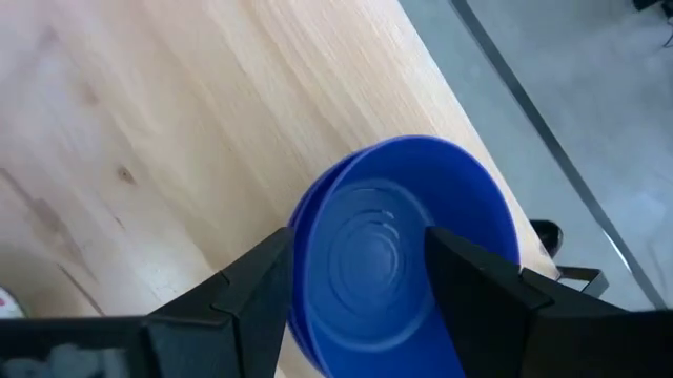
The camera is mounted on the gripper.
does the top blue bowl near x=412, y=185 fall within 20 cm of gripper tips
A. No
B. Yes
B.
